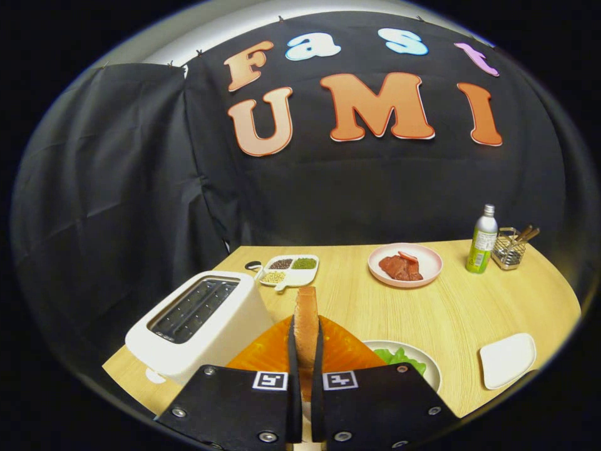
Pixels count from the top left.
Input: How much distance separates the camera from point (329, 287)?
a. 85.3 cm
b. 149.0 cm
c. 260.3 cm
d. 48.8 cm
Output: d
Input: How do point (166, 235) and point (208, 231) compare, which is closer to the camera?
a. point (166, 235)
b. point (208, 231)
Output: a
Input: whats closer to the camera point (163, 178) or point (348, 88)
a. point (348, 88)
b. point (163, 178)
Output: a
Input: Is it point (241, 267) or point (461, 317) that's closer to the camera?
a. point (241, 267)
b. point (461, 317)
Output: b
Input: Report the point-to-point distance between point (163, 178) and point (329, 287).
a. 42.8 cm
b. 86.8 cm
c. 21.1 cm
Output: b
